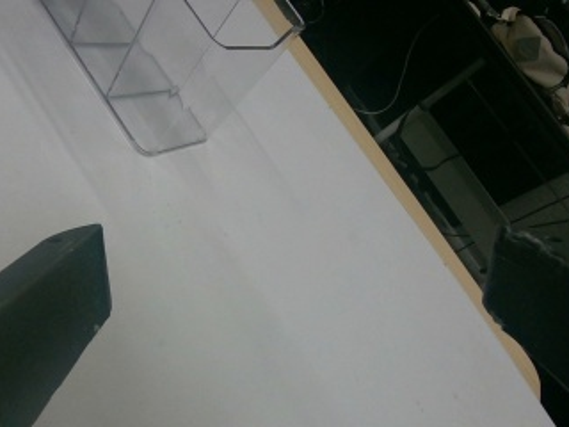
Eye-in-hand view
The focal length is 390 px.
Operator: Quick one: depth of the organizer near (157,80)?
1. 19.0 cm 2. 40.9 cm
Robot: 1
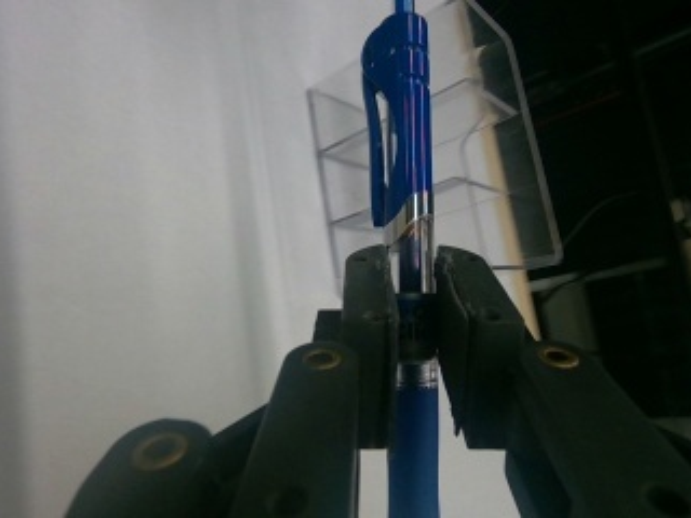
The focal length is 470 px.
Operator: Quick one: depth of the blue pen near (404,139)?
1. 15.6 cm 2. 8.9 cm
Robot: 2
